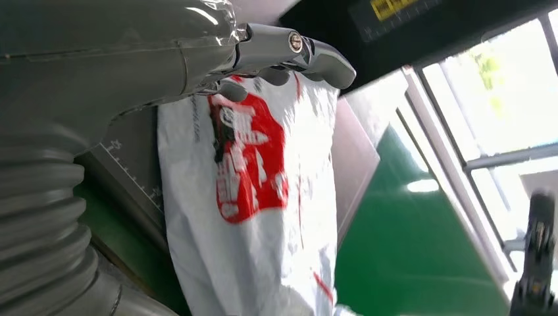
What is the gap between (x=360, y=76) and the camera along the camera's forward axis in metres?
0.357

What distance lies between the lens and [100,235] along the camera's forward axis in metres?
0.195

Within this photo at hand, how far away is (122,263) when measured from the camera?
200mm

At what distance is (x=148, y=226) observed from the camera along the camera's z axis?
0.671ft

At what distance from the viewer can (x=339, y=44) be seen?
347 millimetres

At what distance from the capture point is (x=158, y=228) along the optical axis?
205mm
